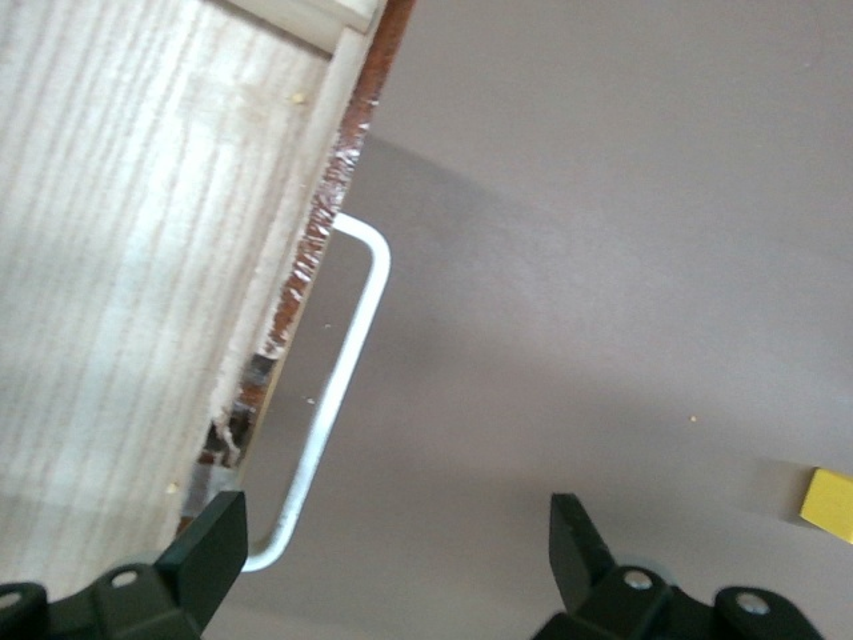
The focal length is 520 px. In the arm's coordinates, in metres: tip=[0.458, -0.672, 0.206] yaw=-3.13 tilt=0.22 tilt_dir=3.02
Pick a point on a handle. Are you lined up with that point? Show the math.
Handle: at (268, 550)
Going straight down, the gripper lands at: (353, 379)
Gap right in the picture ≈ -0.066 m
Gap up in the picture ≈ -0.123 m
Picture right, in the arm's axes = (cos(yaw), sin(yaw)) = (cos(-3.13), sin(-3.13)) = (-1.000, -0.012)
Picture up, in the arm's axes = (-sin(yaw), cos(yaw)) = (0.012, -1.000)
Move = gap right × picture right + gap up × picture up = -0.066 × (-1.000, -0.012) + (-0.123) × (0.012, -1.000) = (0.065, 0.124) m
Goal = tip + move = (0.458, -0.672) + (0.065, 0.124) = (0.523, -0.548) m
Distance to move = √(0.065² + 0.124²) = 0.140 m
Lined up (within 0.02 m)? 0.140 ≥ 0.02, so no
